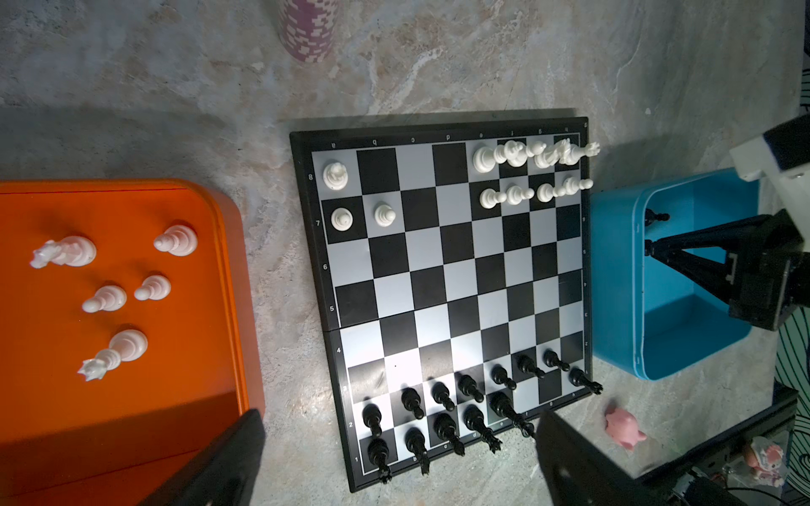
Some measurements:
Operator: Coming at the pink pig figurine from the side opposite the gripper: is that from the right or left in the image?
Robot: right
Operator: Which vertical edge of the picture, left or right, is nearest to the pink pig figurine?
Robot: right
